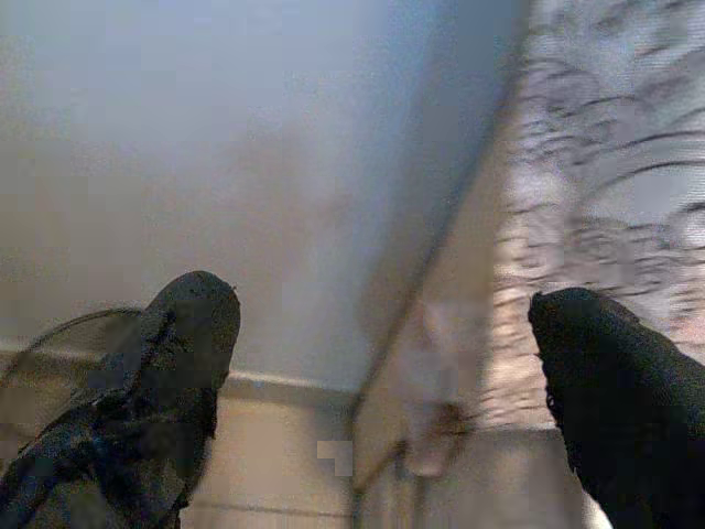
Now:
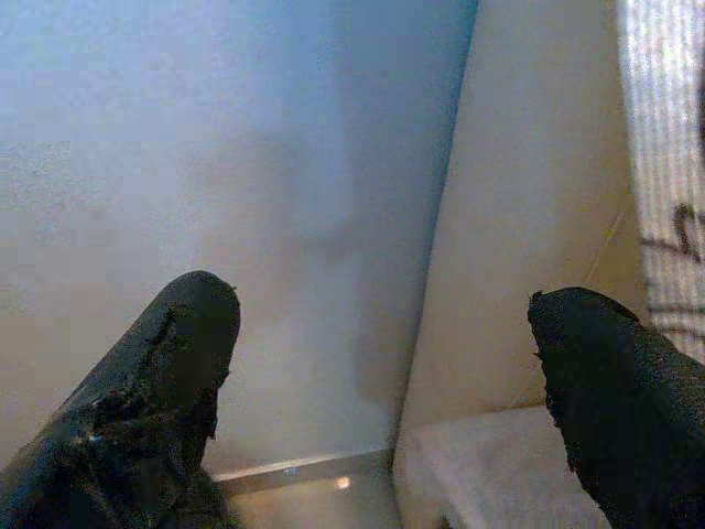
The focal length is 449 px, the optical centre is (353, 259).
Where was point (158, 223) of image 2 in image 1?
[294, 99]
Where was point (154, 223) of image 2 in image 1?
[291, 98]
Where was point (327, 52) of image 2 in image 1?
out of view
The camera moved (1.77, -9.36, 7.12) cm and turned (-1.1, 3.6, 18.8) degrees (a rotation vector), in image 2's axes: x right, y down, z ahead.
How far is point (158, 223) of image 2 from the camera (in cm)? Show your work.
Match in image 1: (294, 99)
Lens distortion: small
Without the rotation = (294, 99) rotated by (1.1, -3.6, -18.8) degrees = (214, 120)
Disparity in y = 120 - 223 = -103 px
Pixels from centre = 120 - 259 = -139 px
Depth = (focal length × move down - pixels from centre × move ahead) / disparity = (449 × (-9.36) - (-139) × 7.12) / (-103) = (-4202.64 - (-989.68)) / (-103) = -3212.96 / (-103) = 31.2 cm
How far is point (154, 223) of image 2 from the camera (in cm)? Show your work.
Match in image 1: (291, 98)
Lens distortion: small
Without the rotation = (291, 98) rotated by (1.1, -3.6, -18.8) degrees = (211, 120)
Disparity in y = 120 - 223 = -103 px
Pixels from centre = 120 - 259 = -139 px
Depth = (focal length × move down - pixels from centre × move ahead) / disparity = (449 × (-9.36) - (-139) × 7.12) / (-103) = (-4202.64 - (-989.68)) / (-103) = -3212.96 / (-103) = 31.2 cm
